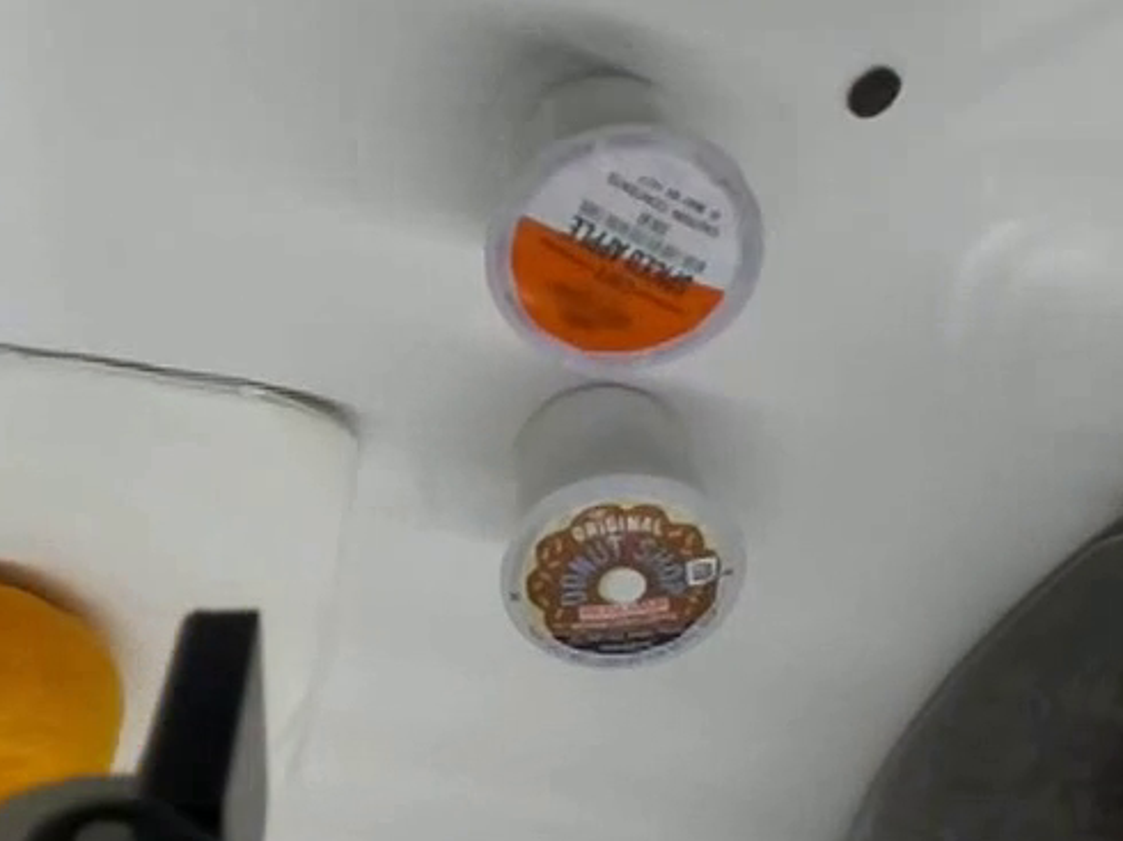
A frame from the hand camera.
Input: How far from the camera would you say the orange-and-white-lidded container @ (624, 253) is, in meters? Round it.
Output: ~0.30 meters
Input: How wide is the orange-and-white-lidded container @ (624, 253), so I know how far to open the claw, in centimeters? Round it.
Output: ~5 centimeters
